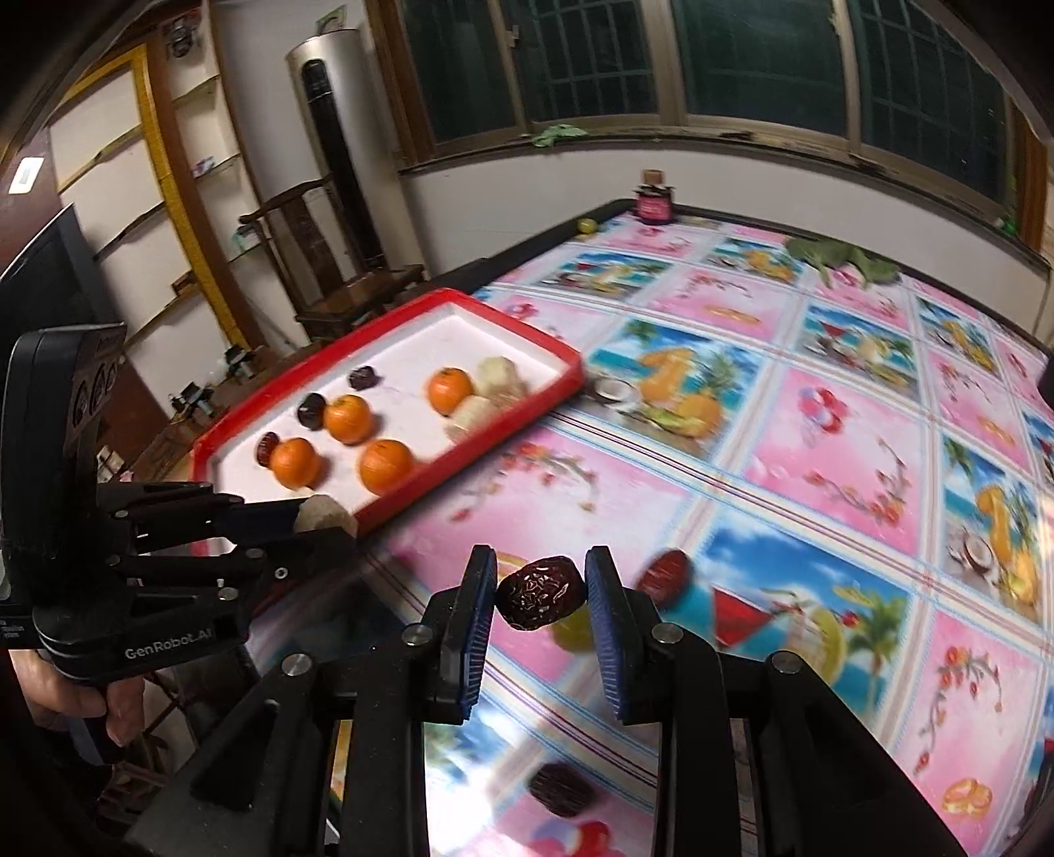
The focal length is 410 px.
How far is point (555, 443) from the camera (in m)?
0.257
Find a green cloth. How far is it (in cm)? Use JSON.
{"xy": [844, 256], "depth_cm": 37.6}
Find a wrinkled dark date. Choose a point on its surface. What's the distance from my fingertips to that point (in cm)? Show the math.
Where the fingertips would meet: pixel (541, 565), depth ≈ 12.9 cm
Wrinkled dark date: pixel (542, 594), depth ≈ 11.0 cm
Forward = object depth − fingertip depth = 11.0 − 12.9 = -1.9 cm
Right of the fingertips ≈ 0.0 cm
Down from the fingertips ≈ 0.3 cm
Straight-line distance = √(forward² + right² + down²) = √((-1.9)² + 0.0² + 0.3²) = 1.9 cm
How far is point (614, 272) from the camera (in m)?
0.429
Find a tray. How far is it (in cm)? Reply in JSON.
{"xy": [421, 474], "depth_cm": 22.0}
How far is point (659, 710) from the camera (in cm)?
6.0
